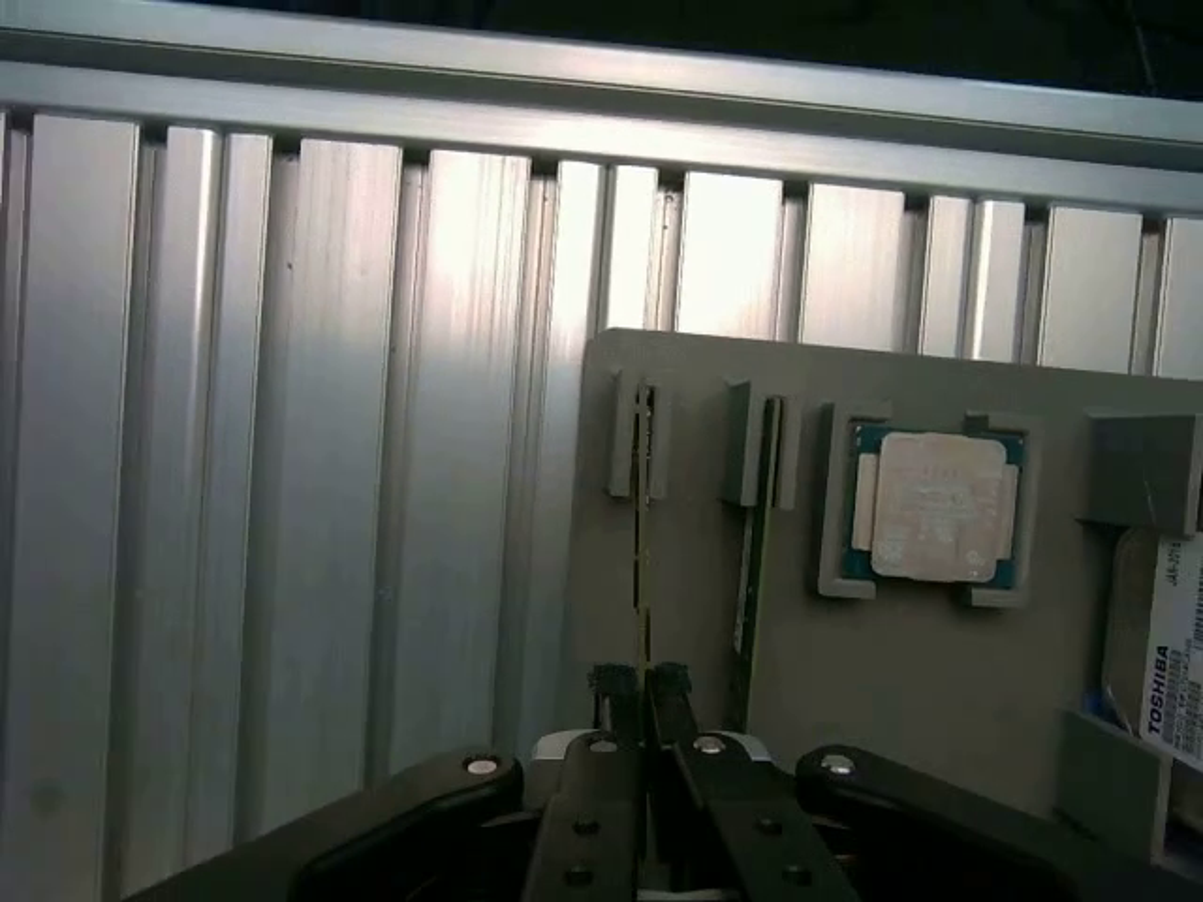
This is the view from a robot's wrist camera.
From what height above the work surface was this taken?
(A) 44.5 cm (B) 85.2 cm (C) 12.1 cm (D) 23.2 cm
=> D
